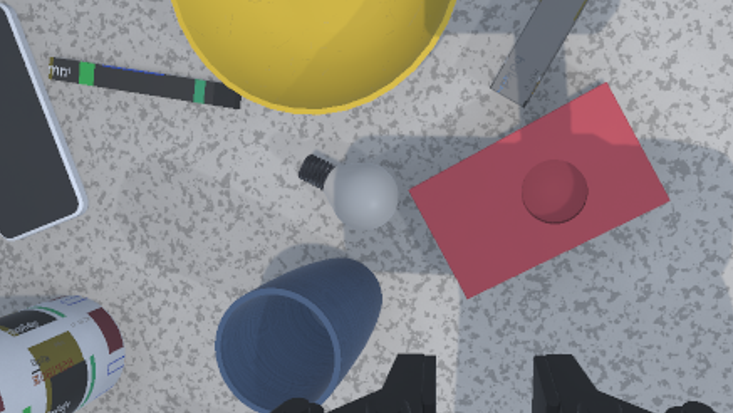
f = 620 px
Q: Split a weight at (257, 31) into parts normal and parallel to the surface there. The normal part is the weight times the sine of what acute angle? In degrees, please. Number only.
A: 50
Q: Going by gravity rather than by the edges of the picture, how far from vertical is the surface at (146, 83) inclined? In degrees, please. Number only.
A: 89
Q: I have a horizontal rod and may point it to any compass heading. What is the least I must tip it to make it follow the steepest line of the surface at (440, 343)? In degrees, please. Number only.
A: 0
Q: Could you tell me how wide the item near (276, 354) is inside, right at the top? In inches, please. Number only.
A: 2
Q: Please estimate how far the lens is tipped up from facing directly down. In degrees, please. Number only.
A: 18
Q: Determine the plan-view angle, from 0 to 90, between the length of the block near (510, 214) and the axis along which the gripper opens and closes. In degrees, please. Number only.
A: 29
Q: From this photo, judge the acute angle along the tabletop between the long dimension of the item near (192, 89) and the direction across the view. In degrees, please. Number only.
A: 8
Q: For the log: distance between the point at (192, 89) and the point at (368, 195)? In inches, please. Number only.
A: 5
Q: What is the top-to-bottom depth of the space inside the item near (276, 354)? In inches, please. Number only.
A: 4
